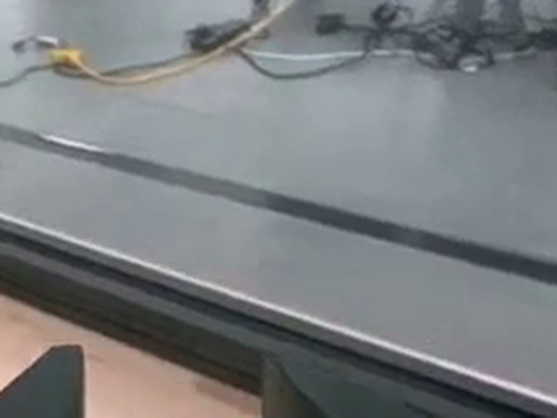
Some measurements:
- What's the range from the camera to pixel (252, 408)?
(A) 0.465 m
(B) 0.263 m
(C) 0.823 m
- B
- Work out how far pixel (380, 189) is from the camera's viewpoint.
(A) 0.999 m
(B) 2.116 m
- B
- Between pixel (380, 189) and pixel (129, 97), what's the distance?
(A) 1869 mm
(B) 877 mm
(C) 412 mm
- B
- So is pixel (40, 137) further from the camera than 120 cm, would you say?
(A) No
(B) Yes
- B
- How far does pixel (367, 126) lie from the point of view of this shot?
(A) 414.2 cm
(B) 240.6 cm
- B
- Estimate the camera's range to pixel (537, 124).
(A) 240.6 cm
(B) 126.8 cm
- A
